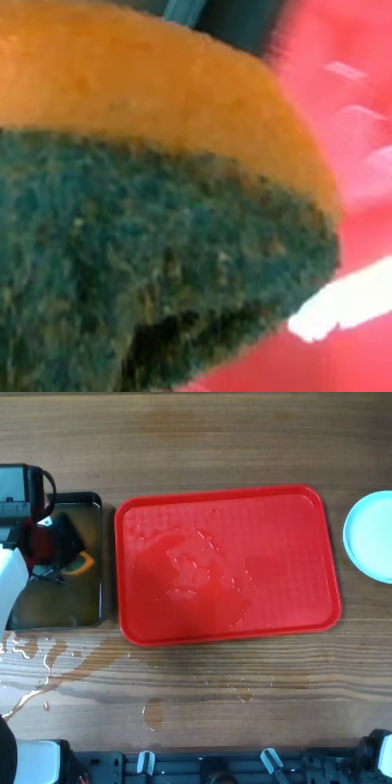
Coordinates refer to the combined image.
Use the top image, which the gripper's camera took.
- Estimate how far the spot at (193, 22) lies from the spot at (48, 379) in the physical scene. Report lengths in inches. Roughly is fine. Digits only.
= 6
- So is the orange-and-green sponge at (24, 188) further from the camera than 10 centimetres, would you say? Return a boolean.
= false
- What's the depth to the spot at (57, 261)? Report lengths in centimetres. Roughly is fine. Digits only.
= 7
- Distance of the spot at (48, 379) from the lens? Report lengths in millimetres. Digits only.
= 68
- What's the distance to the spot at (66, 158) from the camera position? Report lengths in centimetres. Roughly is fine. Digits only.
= 7
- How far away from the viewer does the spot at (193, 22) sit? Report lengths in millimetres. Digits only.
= 213
